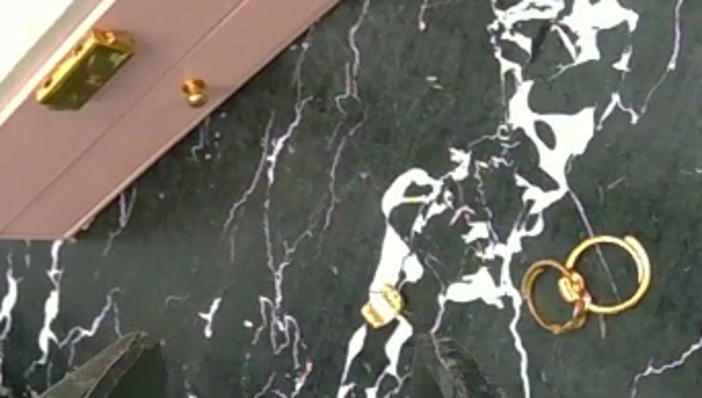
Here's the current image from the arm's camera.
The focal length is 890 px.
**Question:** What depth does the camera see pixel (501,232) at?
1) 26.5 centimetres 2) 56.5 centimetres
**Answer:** 1) 26.5 centimetres

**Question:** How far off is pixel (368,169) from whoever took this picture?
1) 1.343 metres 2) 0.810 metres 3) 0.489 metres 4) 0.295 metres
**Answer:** 4) 0.295 metres

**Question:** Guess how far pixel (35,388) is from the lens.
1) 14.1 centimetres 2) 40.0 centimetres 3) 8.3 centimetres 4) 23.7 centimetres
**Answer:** 2) 40.0 centimetres

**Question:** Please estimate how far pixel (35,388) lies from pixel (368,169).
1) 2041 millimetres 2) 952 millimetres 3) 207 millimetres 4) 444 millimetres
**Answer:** 3) 207 millimetres

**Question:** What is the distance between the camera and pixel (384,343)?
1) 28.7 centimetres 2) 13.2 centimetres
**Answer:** 1) 28.7 centimetres

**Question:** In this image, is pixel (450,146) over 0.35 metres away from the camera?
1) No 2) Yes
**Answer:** 1) No

